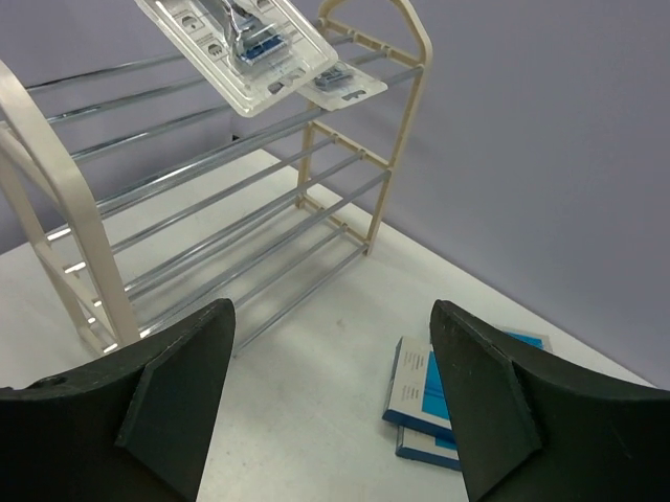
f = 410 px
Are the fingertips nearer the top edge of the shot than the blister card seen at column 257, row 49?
No.
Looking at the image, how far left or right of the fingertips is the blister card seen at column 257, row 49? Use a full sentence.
The left/right gap between the gripper fingers and the blister card seen at column 257, row 49 measures 5.6 cm left.
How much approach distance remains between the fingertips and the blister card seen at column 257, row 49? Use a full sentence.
The fingertips would draw even with the blister card seen at column 257, row 49 after a forward move of 24.2 cm.
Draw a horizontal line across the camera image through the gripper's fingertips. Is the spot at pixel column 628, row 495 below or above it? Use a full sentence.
In the camera image, the spot at pixel column 628, row 495 is below the gripper's fingertips.
